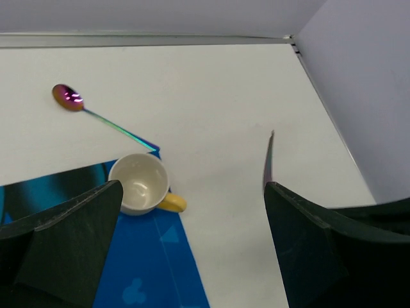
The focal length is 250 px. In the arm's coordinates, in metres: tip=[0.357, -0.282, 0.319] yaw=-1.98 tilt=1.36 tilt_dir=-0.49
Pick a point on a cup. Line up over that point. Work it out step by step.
Cup: at (137, 183)
Spot straight below the gripper: (132, 245)
Error right in the picture ≈ -0.005 m
Error up in the picture ≈ 0.095 m
Picture right, in the arm's axes = (cos(yaw), sin(yaw)) = (cos(-1.98), sin(-1.98)) = (-0.398, -0.917)
Picture up, in the arm's axes = (-sin(yaw), cos(yaw)) = (0.917, -0.398)
Move = error right × picture right + error up × picture up = -0.005 × (-0.398, -0.917) + 0.095 × (0.917, -0.398) = (0.089, -0.033) m
Target = tip + move = (0.357, -0.282) + (0.089, -0.033) = (0.446, -0.315) m
Distance to move = √(0.089² + (-0.033)²) = 0.095 m
Lined up to begin with (within 0.02 m)? 0.095 ≥ 0.02, so no
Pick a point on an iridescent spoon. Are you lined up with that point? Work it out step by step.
Iridescent spoon: at (67, 97)
Spot straight below the gripper: (132, 245)
Error right in the picture ≈ -0.142 m
Error up in the picture ≈ 0.229 m
Picture right, in the arm's axes = (cos(yaw), sin(yaw)) = (cos(-1.98), sin(-1.98)) = (-0.398, -0.917)
Picture up, in the arm's axes = (-sin(yaw), cos(yaw)) = (0.917, -0.398)
Move = error right × picture right + error up × picture up = -0.142 × (-0.398, -0.917) + 0.229 × (0.917, -0.398) = (0.267, 0.039) m
Target = tip + move = (0.357, -0.282) + (0.267, 0.039) = (0.624, -0.243) m
Distance to move = √(0.267² + 0.039²) = 0.270 m
Lined up (within 0.02 m)? 0.270 ≥ 0.02, so no
